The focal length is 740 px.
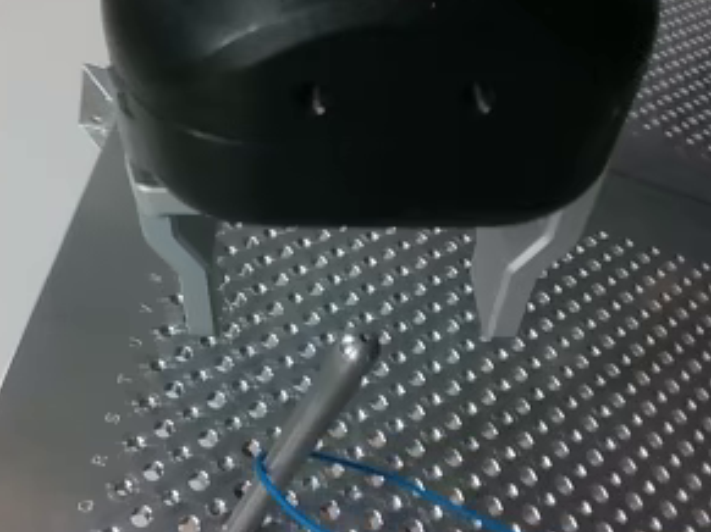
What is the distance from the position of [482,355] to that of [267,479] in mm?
196

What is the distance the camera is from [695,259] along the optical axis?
0.532 m

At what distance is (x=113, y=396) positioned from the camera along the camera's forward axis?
0.325 m

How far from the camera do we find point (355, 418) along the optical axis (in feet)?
1.202

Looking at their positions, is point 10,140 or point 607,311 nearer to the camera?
point 10,140

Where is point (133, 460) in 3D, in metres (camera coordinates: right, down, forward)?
(-0.095, 0.083, 0.311)

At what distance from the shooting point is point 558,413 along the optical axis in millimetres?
411

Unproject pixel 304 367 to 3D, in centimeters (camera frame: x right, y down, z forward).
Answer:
(-2.6, 5.1, 36.9)

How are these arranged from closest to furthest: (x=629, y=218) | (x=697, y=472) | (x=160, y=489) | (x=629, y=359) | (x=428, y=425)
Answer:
(x=160, y=489) < (x=428, y=425) < (x=697, y=472) < (x=629, y=359) < (x=629, y=218)

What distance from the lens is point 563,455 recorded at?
0.397 meters

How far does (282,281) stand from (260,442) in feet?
0.316

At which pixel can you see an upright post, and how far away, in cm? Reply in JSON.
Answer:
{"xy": [328, 386], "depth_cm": 20.5}

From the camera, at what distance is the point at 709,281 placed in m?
0.522

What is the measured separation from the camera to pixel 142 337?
13.68 inches

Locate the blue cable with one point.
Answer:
(355, 467)

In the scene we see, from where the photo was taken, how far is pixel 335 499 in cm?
33.3

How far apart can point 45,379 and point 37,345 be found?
0.018 metres

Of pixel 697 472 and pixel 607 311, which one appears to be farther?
pixel 607 311
